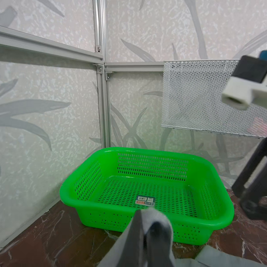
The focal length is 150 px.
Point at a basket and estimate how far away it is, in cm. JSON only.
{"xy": [222, 222], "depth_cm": 26.6}
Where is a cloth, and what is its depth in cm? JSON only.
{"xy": [164, 219], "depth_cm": 8.0}
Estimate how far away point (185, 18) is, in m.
0.468
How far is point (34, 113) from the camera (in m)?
0.381
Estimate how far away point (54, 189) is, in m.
0.459
